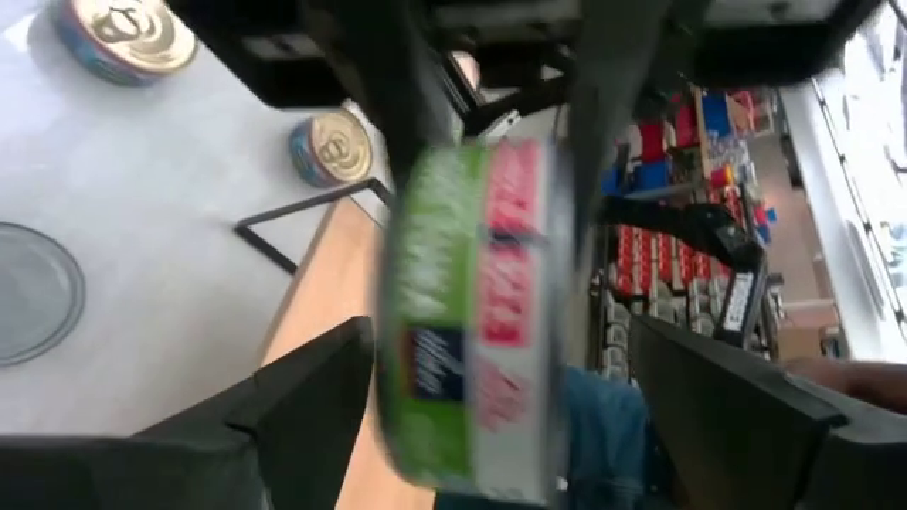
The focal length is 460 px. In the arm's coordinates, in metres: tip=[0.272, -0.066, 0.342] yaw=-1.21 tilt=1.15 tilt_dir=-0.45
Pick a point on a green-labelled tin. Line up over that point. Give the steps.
Green-labelled tin: pixel (482, 298)
Where the gripper would land: (1, 387)
Error right in the picture ≈ -0.029 m (as if seen from straight overhead; perspective puts the point's pixel right of the landing spot)
Error up in the picture ≈ 0.002 m
Picture right, in the arm's axes = (cos(yaw), sin(yaw)) = (cos(-1.21), sin(-1.21)) = (0.353, -0.936)
Picture up, in the arm's axes = (-sin(yaw), cos(yaw)) = (0.936, 0.353)
Move = error right × picture right + error up × picture up = -0.029 × (0.353, -0.936) + 0.002 × (0.936, 0.353) = (-0.008, 0.028) m
New position = tip + move = (0.272, -0.066) + (-0.008, 0.028) = (0.264, -0.038) m
Distance to move = √((-0.008)² + 0.028²) = 0.029 m
Lined up before the move (within 0.02 m)? 0.029 ≥ 0.02, so no
